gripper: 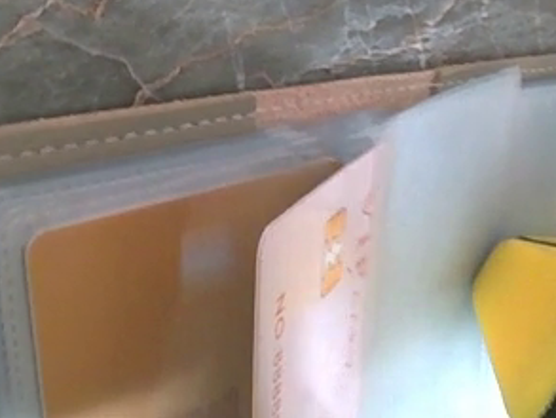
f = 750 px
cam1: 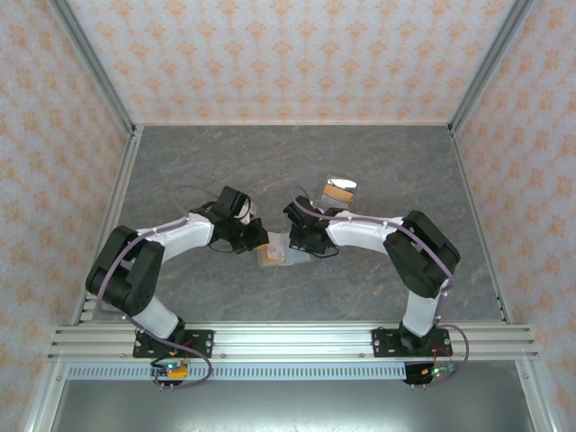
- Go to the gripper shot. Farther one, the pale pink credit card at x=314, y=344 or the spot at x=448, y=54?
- The more distant is the spot at x=448, y=54.
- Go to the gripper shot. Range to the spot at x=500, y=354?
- The spot at x=500, y=354 sits about 149mm away.
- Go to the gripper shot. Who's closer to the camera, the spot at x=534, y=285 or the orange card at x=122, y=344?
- The nearer one is the orange card at x=122, y=344.
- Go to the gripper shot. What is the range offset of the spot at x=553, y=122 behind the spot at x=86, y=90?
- The spot at x=553, y=122 is 67mm farther back.
